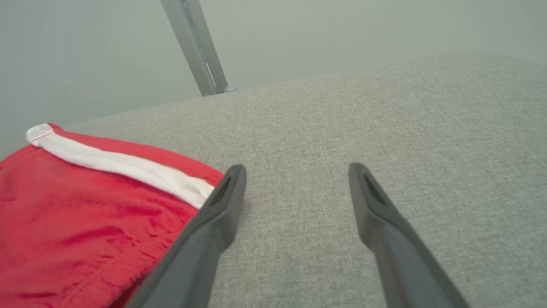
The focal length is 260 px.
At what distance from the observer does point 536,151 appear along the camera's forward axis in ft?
0.55

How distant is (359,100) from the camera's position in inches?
10.26

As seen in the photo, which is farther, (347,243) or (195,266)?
(347,243)

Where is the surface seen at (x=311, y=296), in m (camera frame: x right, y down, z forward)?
(0.019, 0.071, 0.130)

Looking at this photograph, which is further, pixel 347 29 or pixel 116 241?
pixel 347 29

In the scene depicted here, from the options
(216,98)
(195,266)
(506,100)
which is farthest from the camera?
(216,98)

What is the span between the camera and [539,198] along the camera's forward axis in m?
0.14

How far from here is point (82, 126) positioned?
1.190 feet

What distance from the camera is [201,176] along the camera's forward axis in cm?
17.9

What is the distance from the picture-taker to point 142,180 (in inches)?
7.23

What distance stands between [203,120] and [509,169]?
271mm

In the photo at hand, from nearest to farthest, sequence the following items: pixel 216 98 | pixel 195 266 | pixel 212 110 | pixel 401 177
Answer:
1. pixel 195 266
2. pixel 401 177
3. pixel 212 110
4. pixel 216 98

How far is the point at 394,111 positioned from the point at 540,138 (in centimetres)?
10.6

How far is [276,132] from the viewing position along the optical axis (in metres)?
0.24

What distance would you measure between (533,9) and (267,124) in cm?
71.1

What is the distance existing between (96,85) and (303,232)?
28.10 inches

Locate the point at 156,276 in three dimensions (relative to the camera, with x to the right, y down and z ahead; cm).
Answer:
(-2.8, 2.9, 6.4)

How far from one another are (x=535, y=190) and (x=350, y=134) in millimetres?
125

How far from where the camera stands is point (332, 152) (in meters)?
0.20

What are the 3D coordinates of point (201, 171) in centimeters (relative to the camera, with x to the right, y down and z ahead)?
(-5.0, 1.2, 18.4)

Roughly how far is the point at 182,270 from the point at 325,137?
0.17 m

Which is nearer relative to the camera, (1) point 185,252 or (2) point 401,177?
(1) point 185,252

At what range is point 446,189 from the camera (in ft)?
0.52
